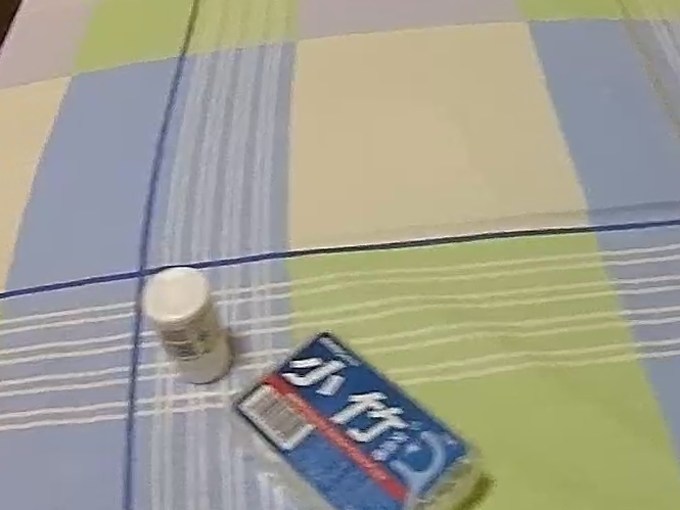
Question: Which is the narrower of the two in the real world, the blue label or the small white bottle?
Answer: the small white bottle

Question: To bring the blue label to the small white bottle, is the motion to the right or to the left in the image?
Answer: left

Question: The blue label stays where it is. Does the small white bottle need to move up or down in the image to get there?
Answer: down

